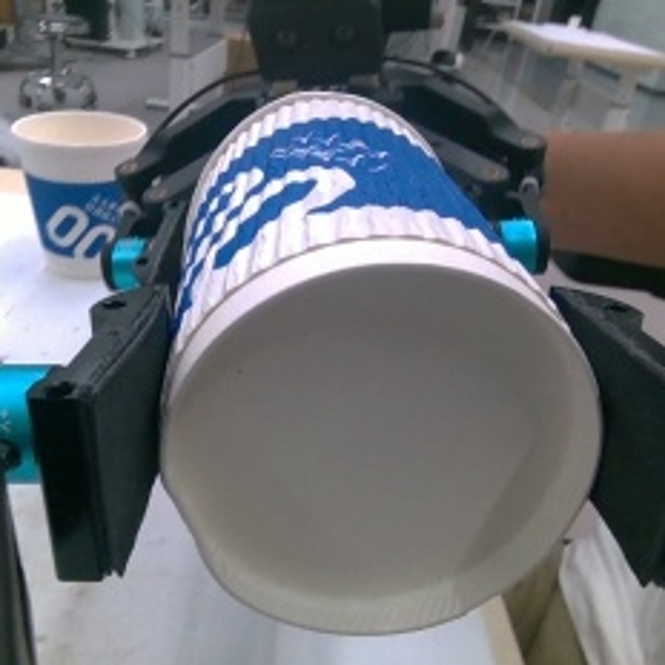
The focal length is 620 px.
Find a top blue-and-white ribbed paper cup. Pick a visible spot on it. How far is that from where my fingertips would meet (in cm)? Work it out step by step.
Where the fingertips would meet: at (358, 357), depth ≈ 11.2 cm
Top blue-and-white ribbed paper cup: at (382, 417), depth ≈ 7.9 cm
Ahead = object depth − fingertip depth = 7.9 − 11.2 = -3.3 cm
Right of the fingertips ≈ 0.0 cm
Down from the fingertips ≈ 0.6 cm
Straight-line distance = √(ahead² + right² + down²) = √((-3.3)² + 0.0² + 0.6²) = 3.4 cm
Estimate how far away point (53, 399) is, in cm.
7.0
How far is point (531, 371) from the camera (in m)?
0.078
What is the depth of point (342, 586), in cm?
8.8
